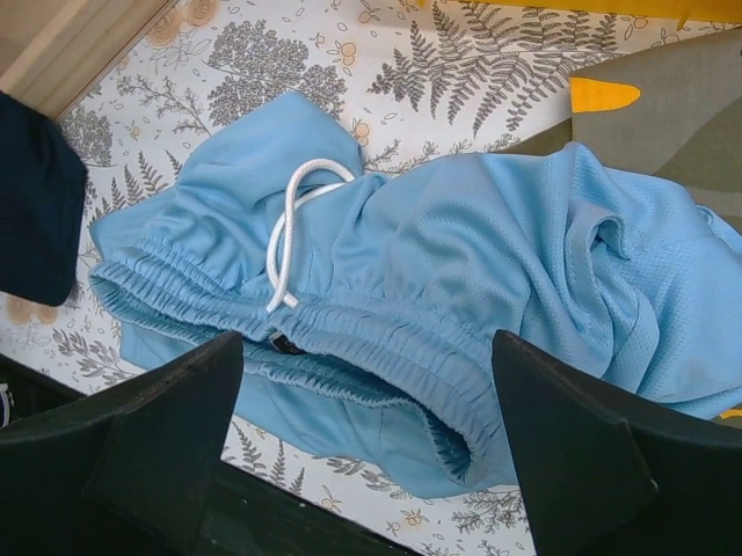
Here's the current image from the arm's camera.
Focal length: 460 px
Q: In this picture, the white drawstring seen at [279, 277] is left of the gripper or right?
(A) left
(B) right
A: (A)
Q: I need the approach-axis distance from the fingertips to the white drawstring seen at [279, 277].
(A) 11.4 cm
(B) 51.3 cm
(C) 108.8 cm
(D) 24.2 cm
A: (A)
